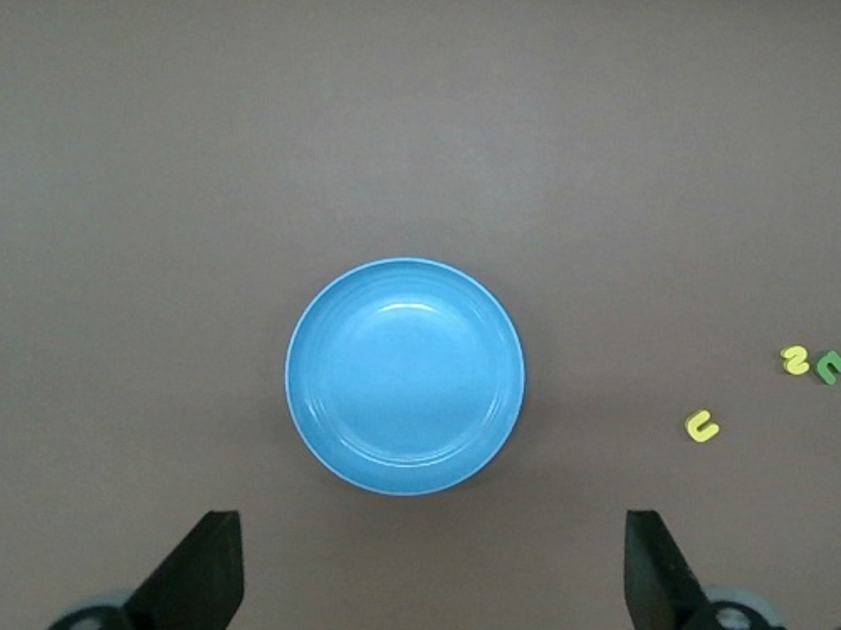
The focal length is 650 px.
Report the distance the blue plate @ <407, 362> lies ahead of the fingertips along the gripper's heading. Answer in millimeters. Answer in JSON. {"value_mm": 387}
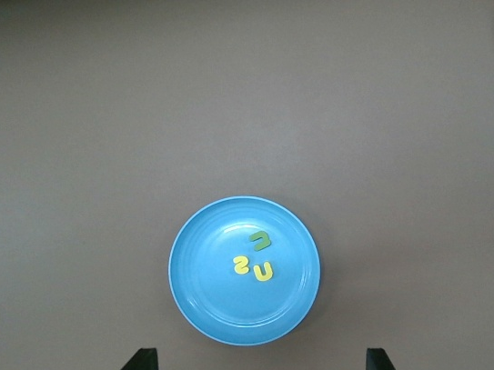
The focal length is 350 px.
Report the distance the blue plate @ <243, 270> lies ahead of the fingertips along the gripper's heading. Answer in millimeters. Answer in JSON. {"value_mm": 309}
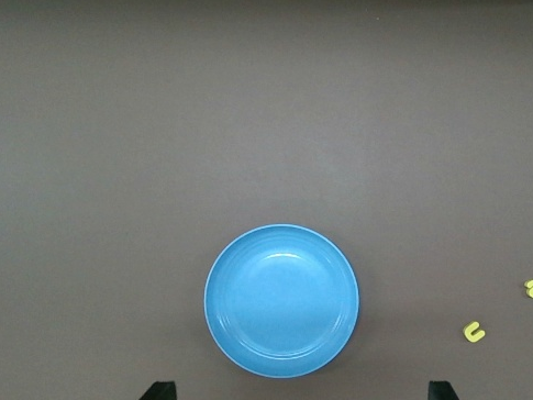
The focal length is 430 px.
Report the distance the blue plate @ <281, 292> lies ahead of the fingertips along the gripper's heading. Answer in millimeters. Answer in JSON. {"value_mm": 393}
